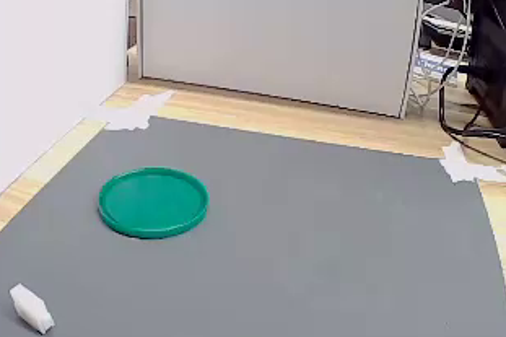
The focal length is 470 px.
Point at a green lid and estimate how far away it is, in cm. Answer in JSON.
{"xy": [152, 201], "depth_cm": 35.8}
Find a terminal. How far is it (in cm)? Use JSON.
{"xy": [31, 310], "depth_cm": 22.2}
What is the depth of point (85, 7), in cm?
44.6
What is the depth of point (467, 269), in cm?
27.3
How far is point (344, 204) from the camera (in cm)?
36.1
